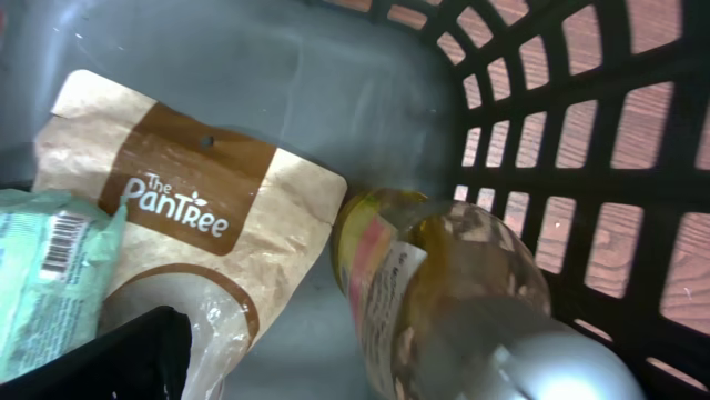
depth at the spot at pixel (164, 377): 0.087 m.
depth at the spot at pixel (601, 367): 0.068 m.
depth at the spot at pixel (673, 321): 0.083 m.
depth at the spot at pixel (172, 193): 0.183 m.
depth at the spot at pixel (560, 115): 0.128 m.
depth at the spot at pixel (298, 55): 0.202 m.
